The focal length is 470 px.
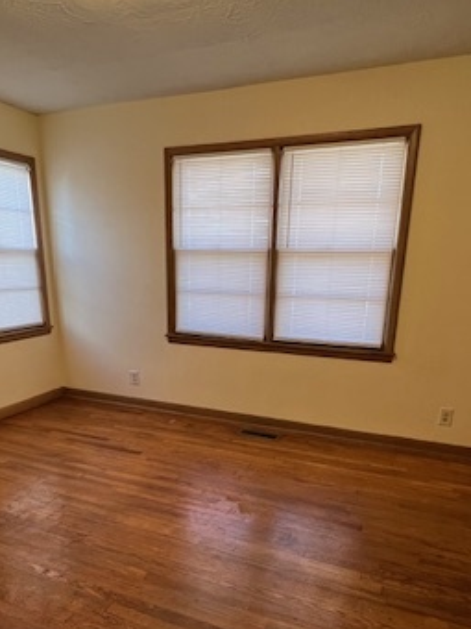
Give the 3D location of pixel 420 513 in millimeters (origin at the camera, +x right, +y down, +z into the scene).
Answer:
(1066, 1162, 2577)

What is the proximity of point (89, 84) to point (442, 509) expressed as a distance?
147 inches

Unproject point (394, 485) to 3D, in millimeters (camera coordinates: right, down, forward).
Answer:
(1028, 1128, 2921)

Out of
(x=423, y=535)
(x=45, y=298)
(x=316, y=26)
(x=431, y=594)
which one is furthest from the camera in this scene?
(x=45, y=298)

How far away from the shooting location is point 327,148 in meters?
3.66

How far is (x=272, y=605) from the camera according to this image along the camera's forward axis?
1.75 meters

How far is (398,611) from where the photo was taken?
1756mm

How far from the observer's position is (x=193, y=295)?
13.6ft

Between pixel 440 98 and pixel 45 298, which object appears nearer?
pixel 440 98

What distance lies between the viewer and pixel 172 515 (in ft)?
8.03

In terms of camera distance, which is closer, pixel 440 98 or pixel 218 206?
pixel 440 98

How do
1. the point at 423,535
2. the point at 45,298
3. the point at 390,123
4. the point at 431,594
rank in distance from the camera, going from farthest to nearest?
1. the point at 45,298
2. the point at 390,123
3. the point at 423,535
4. the point at 431,594

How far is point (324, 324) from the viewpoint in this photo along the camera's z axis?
12.3 feet

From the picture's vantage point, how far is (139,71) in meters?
3.49

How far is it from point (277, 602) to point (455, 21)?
300 centimetres

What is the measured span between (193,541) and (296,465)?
1194 mm

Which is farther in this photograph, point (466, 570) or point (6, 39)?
point (6, 39)

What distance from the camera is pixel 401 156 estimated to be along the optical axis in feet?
11.5

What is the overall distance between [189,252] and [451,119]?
202cm

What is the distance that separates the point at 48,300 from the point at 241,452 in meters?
2.49

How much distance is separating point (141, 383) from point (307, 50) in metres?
2.81

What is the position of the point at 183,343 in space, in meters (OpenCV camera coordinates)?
(-0.47, 0.30, 4.17)

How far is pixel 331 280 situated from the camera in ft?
12.2
